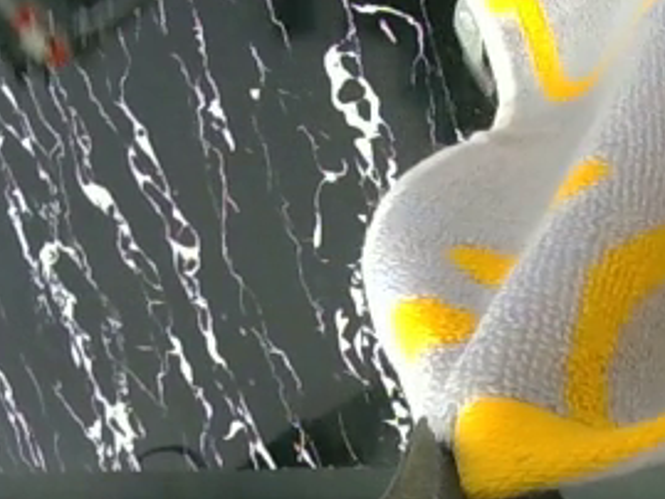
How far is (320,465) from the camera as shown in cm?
52.9

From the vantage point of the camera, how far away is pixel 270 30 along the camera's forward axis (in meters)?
0.466

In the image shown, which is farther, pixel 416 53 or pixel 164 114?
pixel 164 114

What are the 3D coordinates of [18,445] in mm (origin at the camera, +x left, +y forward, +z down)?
(234, 766, 149)

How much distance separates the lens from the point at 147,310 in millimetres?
599

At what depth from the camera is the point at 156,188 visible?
56.0 cm

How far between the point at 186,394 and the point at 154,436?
0.188ft

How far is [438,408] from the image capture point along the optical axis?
13.6 centimetres

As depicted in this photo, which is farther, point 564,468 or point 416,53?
point 416,53

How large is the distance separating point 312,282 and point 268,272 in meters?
0.031

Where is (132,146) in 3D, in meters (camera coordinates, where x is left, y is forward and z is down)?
(0.108, 0.563, -0.056)

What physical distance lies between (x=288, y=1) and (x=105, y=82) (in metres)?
0.154

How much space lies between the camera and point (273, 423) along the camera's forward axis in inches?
21.50

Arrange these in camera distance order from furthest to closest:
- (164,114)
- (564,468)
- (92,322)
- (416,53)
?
(92,322) → (164,114) → (416,53) → (564,468)

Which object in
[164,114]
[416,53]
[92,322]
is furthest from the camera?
[92,322]

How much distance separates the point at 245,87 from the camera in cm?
48.9

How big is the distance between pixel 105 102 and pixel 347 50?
187mm

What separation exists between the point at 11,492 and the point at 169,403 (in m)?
0.276

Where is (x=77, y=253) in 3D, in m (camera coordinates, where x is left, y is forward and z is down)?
(0.155, 0.632, 0.003)

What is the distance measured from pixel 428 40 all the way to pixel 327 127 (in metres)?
0.074

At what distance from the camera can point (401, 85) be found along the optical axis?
0.421 m

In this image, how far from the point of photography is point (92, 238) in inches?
24.28
